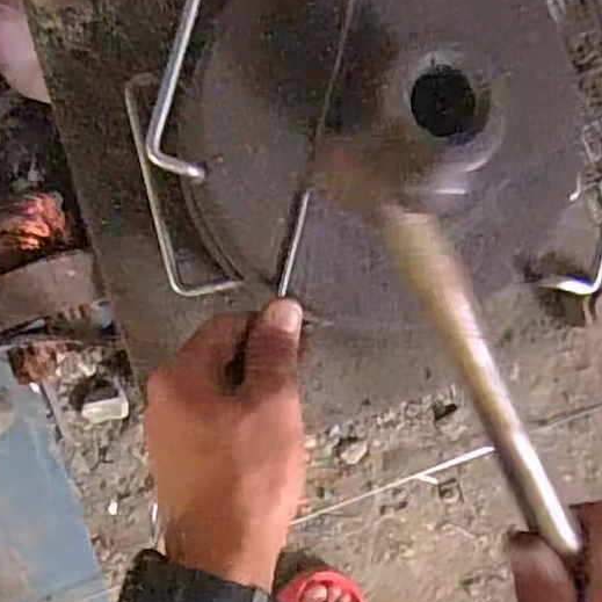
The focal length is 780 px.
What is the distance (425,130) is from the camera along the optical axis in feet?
1.114

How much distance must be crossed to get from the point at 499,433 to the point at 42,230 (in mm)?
559

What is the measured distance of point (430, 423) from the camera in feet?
3.124

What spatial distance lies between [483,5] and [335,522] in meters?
0.614

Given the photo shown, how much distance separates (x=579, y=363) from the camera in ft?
3.272

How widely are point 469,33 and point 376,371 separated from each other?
0.749ft

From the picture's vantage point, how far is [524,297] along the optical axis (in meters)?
0.502

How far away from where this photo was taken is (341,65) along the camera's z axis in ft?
1.228

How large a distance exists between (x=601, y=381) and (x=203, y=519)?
2.710 feet

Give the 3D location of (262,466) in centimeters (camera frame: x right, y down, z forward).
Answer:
(-1.5, 6.4, 29.8)

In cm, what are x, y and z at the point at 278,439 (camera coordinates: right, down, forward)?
(-0.9, 5.5, 30.7)

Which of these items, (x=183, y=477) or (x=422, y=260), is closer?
(x=422, y=260)

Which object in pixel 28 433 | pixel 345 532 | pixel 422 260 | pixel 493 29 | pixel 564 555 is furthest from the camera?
pixel 345 532

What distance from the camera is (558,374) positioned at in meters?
0.992

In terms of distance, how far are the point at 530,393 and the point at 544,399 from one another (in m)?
0.020

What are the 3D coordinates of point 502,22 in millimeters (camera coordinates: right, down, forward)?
(128, -177, 513)

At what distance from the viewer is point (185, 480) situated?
30.3cm

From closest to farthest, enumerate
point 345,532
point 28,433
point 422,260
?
point 422,260 < point 28,433 < point 345,532

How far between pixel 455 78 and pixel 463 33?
199 mm

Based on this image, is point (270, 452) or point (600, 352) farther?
point (600, 352)

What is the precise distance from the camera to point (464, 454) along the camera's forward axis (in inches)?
37.99

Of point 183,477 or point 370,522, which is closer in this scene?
point 183,477

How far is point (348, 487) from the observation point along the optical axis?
3.032 ft
